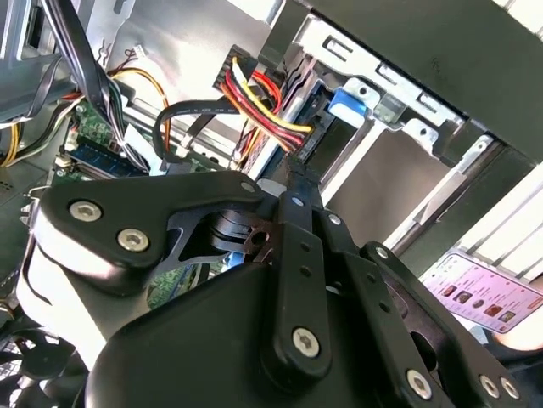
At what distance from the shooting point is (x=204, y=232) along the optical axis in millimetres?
111

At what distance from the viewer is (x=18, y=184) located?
307 mm

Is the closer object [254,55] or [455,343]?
[455,343]

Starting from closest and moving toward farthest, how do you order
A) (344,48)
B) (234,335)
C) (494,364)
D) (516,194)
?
(234,335) → (494,364) → (344,48) → (516,194)

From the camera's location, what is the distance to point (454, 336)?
0.091 meters

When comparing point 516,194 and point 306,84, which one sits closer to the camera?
point 306,84

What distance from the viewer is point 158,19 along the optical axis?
276 millimetres

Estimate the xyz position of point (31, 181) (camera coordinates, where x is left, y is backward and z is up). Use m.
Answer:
(0.228, -0.319, 0.020)

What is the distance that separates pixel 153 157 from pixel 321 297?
101 mm

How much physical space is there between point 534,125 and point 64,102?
32.7 centimetres

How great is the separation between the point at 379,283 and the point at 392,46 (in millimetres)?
90

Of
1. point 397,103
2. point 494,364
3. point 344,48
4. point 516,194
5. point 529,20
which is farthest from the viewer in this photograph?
point 516,194

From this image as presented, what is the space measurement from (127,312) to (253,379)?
29 millimetres

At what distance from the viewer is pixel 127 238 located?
0.071 m

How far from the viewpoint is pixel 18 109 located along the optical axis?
214mm

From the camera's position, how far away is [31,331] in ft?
1.112

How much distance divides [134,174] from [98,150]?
1.54 inches

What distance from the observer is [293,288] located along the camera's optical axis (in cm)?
7.5

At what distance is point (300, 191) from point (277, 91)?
0.330 ft

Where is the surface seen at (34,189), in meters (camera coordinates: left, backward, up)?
(0.222, -0.314, 0.013)

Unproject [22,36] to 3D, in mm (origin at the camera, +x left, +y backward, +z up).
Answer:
(142, -191, 95)

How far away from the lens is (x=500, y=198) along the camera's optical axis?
0.156 metres
